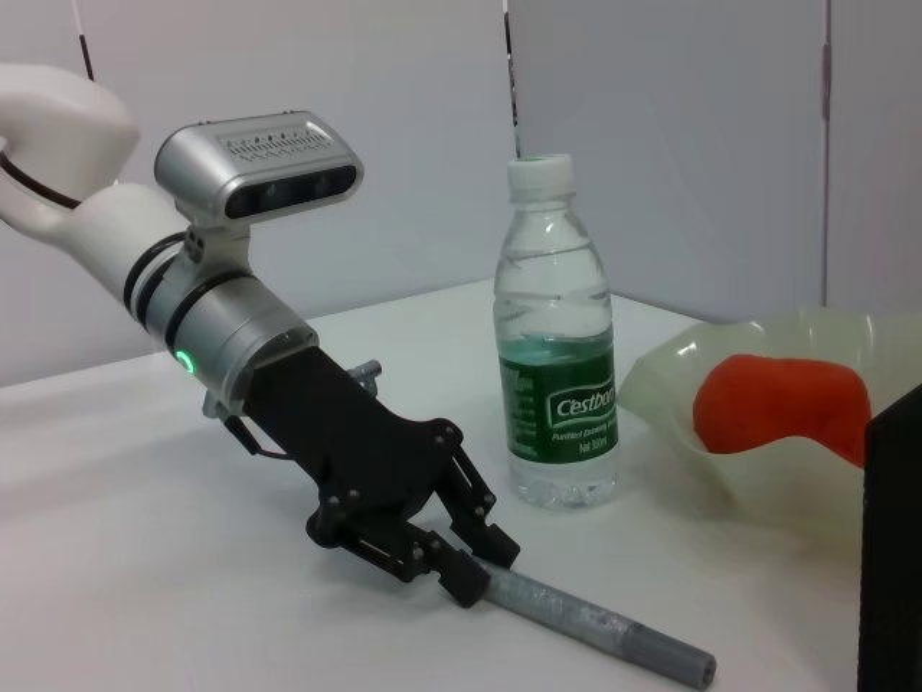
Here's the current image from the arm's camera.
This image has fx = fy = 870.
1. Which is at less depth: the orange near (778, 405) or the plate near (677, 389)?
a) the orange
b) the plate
a) the orange
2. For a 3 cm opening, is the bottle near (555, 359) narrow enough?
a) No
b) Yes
a) No
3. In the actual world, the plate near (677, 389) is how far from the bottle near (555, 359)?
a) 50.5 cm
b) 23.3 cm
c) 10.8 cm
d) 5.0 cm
c) 10.8 cm
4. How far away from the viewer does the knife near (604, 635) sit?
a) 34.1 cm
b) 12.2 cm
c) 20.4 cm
a) 34.1 cm
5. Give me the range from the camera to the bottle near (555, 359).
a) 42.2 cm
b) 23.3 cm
a) 42.2 cm
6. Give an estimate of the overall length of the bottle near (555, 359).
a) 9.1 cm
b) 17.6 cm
b) 17.6 cm
